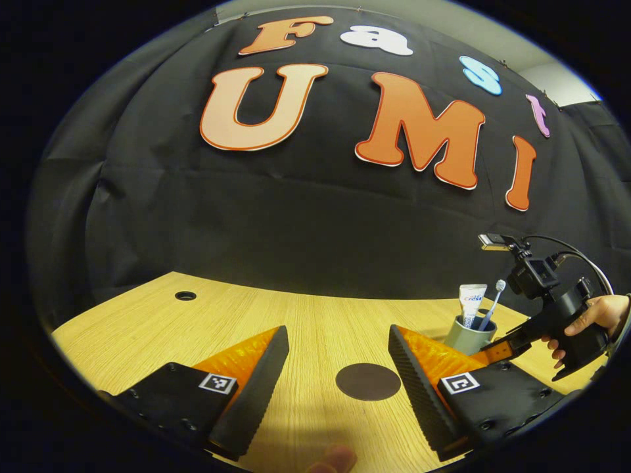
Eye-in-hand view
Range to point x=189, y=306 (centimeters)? 39.4
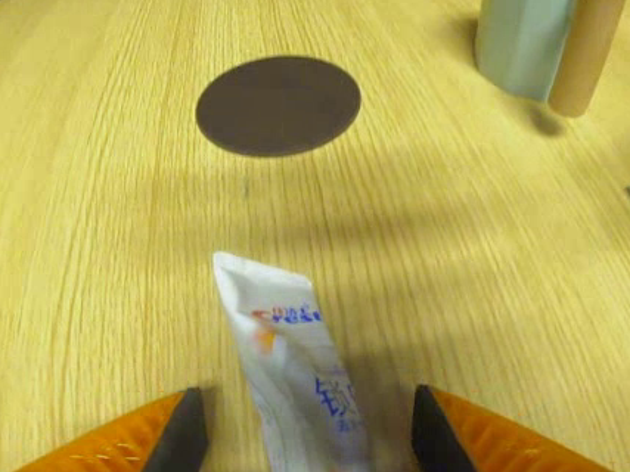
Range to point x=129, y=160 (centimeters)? 20.3
